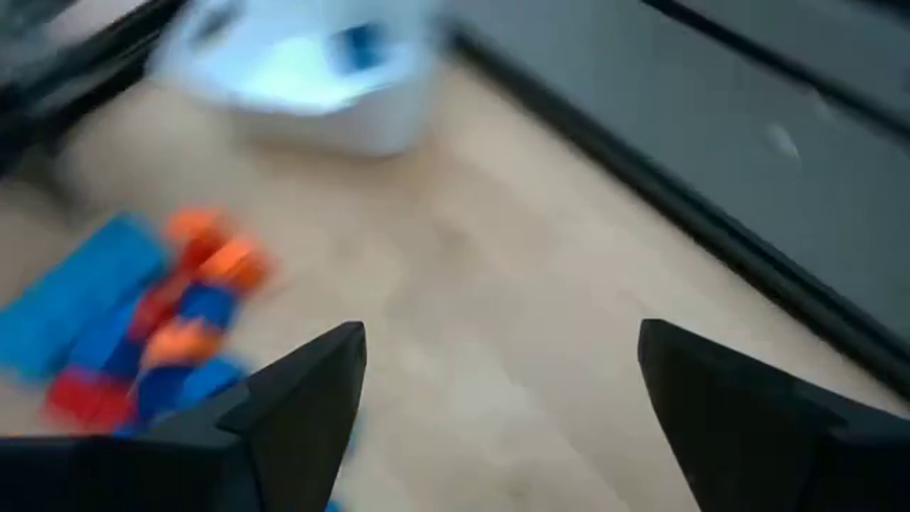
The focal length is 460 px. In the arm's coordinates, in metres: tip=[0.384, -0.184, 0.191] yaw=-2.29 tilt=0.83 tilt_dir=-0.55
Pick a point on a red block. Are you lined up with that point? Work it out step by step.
Red block: at (90, 400)
Spot straight below the gripper: (530, 424)
Offset right in the picture ≈ -0.297 m
Offset up in the picture ≈ 0.018 m
Picture right, in the arm's axes = (cos(yaw), sin(yaw)) = (cos(-2.29), sin(-2.29)) = (-0.659, -0.752)
Picture up, in the arm's axes = (-sin(yaw), cos(yaw)) = (0.752, -0.659)
Move = offset right × picture right + offset up × picture up = -0.297 × (-0.659, -0.752) + 0.018 × (0.752, -0.659) = (0.209, 0.211) m
Target = tip + move = (0.384, -0.184) + (0.209, 0.211) = (0.593, 0.027) m
Distance to move = √(0.209² + 0.211²) = 0.297 m
Lined up (within 0.02 m)? 0.297 ≥ 0.02, so no
